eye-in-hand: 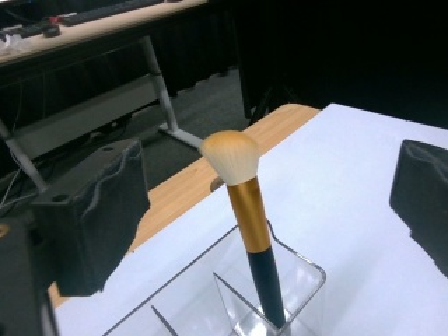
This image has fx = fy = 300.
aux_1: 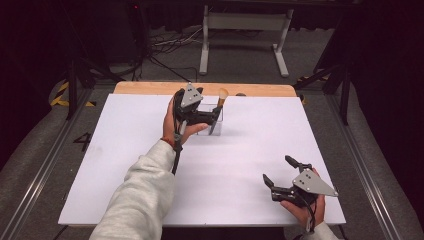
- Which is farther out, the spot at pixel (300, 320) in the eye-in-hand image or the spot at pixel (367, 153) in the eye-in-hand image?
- The spot at pixel (367, 153) in the eye-in-hand image is more distant.
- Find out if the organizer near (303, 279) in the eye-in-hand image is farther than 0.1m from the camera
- yes
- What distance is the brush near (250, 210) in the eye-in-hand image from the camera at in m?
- The camera is 0.185m from the brush near (250, 210) in the eye-in-hand image.
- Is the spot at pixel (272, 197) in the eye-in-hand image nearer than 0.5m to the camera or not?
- yes
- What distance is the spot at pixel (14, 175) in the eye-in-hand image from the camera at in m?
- Close to 1.753m.
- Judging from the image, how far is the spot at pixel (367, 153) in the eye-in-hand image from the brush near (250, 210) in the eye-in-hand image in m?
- Just about 0.286m.
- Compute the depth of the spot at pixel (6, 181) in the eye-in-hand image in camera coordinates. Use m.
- 1.763m or so.
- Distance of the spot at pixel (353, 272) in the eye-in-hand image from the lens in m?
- Somewhere near 0.267m.
